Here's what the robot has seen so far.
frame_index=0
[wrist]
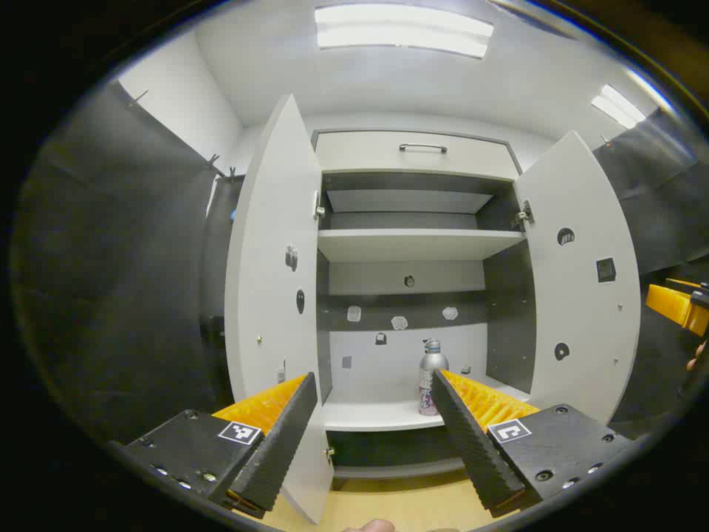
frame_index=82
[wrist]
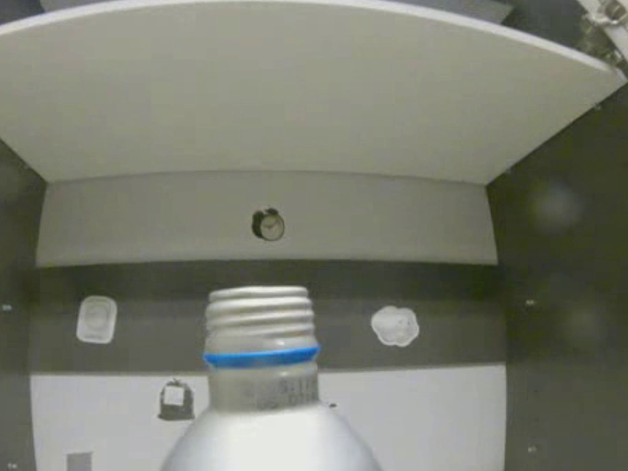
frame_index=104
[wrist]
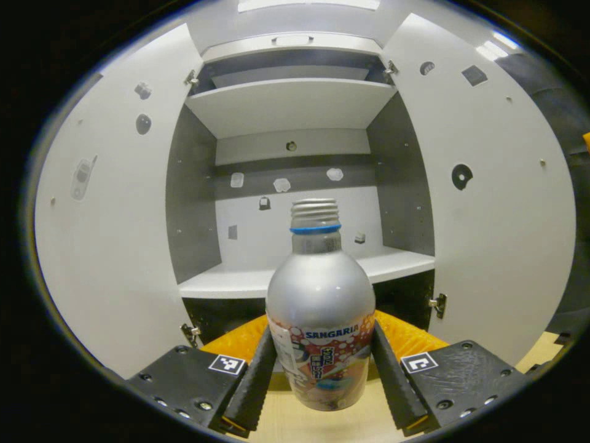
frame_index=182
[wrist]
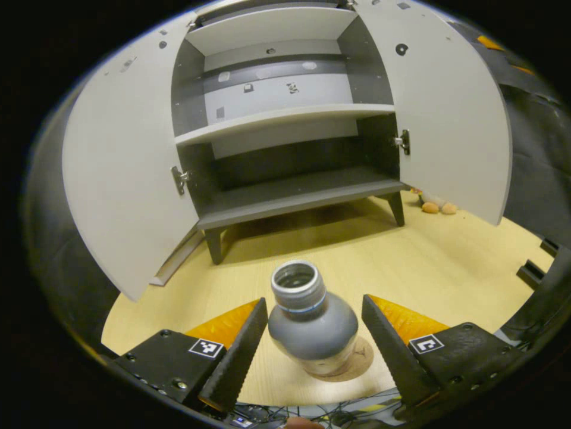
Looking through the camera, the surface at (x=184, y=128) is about 14 inches away.
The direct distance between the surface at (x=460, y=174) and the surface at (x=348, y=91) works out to 20 inches.
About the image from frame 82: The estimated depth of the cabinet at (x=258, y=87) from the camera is 12 inches.
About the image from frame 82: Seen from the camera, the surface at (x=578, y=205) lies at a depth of 13 inches.
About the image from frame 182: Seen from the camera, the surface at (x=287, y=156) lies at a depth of 22 inches.
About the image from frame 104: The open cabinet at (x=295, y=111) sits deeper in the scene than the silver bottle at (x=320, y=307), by 14 inches.
